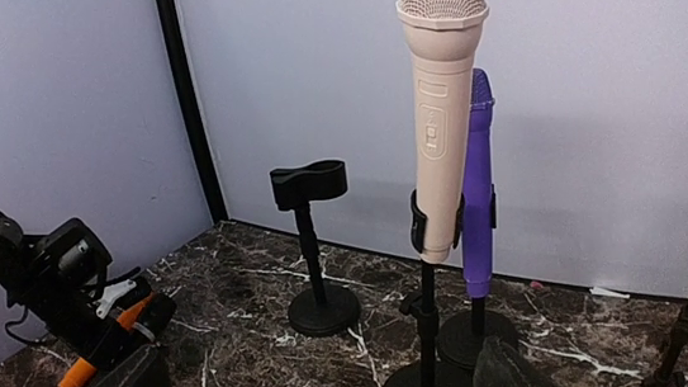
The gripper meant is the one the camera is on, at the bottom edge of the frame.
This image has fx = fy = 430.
[request] From fingertips to the stand located at (x=662, y=385), what's the distance?
[reply] Roughly 43.9 cm
